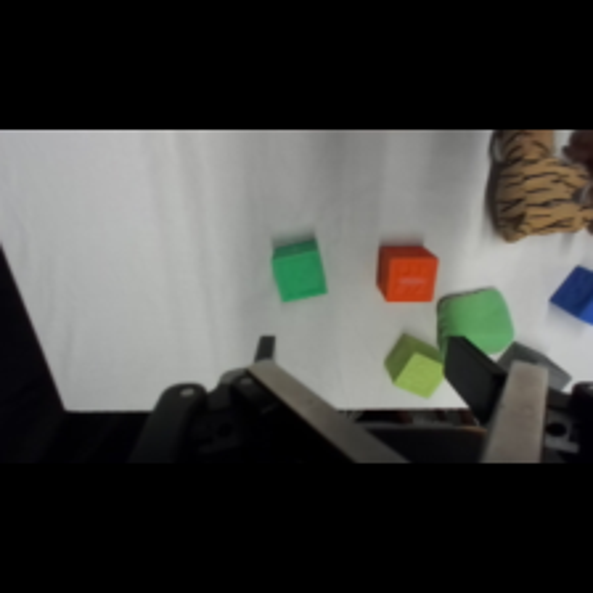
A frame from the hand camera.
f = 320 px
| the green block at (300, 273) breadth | 0.052 m |
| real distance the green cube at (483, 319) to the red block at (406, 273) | 0.127 m |
